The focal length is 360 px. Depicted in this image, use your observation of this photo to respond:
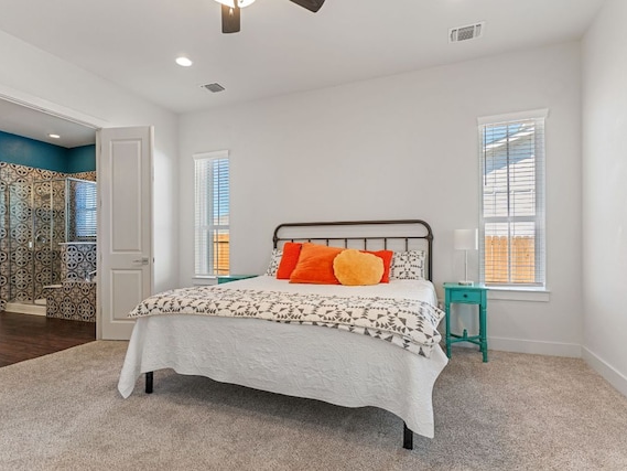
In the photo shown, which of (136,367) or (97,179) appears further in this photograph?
(97,179)

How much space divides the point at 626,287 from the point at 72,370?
14.3 feet

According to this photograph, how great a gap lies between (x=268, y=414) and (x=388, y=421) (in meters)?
0.73

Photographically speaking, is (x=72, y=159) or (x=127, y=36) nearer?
(x=127, y=36)

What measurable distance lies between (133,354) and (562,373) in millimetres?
3332

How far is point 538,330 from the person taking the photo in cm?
353

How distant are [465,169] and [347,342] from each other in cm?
256

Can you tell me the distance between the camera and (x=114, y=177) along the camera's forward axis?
4133 millimetres

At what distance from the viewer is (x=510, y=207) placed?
3.66 m

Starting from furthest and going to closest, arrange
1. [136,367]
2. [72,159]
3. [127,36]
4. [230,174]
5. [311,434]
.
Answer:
[72,159] → [230,174] → [127,36] → [136,367] → [311,434]

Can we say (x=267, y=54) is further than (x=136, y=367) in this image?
Yes

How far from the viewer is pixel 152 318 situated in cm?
254

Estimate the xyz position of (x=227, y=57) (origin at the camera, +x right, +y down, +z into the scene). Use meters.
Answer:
(-0.87, -1.79, 3.65)

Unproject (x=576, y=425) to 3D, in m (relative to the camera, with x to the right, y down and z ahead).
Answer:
(1.53, 1.10, 2.15)

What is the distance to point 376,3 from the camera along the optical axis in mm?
2862

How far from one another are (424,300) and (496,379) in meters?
1.04

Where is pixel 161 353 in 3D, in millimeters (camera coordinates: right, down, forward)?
(-1058, 819, 2506)

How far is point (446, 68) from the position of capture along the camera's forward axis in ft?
12.6

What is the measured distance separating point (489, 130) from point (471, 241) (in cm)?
120

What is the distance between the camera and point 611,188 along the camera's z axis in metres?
2.81

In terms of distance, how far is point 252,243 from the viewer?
4.72 meters

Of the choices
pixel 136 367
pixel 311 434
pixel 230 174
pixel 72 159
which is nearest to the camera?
pixel 311 434

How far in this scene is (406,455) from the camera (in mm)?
1839
